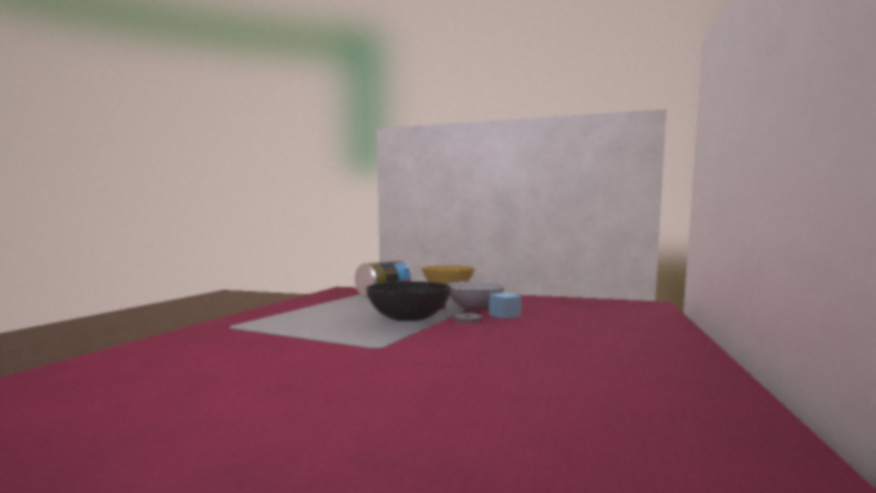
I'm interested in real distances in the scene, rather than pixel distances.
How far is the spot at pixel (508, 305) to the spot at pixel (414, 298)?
roughly 17.1 cm
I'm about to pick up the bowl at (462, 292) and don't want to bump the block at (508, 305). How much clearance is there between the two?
roughly 1.3 cm
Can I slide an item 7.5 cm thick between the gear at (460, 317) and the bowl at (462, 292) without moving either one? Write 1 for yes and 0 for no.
0
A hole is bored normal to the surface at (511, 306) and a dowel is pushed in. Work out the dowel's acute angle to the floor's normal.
roughly 90 degrees
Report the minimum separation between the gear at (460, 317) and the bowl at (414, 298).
roughly 2.3 cm
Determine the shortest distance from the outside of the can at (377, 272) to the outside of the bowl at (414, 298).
roughly 13.2 cm
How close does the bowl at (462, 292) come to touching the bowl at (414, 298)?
roughly 2.5 cm
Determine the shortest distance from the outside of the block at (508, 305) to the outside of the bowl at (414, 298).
roughly 7.2 cm
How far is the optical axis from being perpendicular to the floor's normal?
roughly 3 degrees
